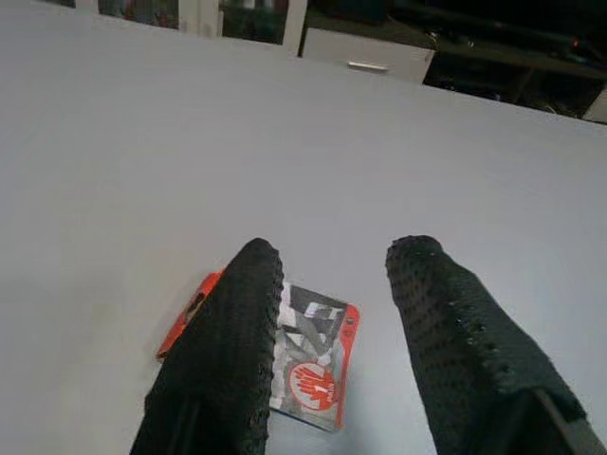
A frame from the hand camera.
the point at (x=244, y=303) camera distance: 7.0 cm.
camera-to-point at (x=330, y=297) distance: 26.4 cm.
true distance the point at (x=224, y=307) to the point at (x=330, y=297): 20.0 cm.
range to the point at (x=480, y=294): 7.0 cm.
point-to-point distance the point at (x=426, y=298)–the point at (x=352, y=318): 17.5 cm.
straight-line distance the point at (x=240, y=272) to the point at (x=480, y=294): 4.6 cm.
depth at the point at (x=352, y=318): 24.6 cm.
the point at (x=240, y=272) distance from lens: 7.8 cm.
